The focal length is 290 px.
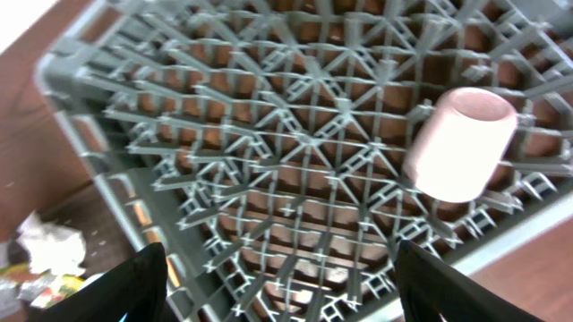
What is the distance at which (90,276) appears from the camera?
0.452 meters

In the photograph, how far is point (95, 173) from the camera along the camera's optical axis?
332 millimetres

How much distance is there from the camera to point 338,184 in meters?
0.350

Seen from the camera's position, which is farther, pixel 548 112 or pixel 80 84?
pixel 80 84

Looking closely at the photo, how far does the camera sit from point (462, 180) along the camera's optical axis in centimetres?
25.4

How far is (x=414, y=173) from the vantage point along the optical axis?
277 millimetres

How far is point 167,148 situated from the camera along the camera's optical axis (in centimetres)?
39.0

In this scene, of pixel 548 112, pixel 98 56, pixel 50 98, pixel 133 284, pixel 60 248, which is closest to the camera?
pixel 133 284

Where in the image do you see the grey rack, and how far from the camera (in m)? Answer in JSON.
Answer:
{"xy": [268, 161], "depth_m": 0.367}

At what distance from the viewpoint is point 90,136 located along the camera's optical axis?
359 mm

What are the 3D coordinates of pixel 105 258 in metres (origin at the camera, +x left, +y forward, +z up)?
(0.276, 0.445, -0.154)

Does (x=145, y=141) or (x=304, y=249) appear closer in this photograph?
(x=304, y=249)

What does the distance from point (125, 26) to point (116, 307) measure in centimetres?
41.0

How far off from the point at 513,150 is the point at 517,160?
0.012 metres

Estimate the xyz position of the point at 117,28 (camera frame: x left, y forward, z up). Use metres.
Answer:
(0.215, 0.373, 0.170)

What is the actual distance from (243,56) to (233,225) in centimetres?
22.1

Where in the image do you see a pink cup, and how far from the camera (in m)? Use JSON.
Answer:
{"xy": [461, 142], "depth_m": 0.241}

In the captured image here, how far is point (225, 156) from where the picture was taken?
379 millimetres

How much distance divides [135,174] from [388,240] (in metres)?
0.324
